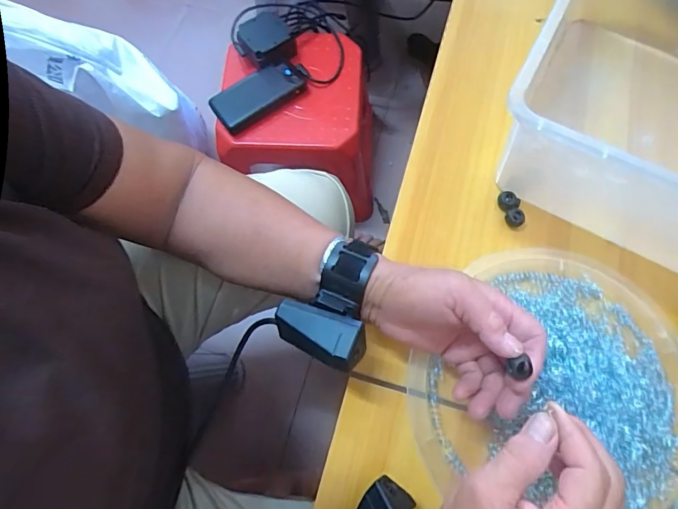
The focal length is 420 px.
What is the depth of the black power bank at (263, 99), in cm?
69.4
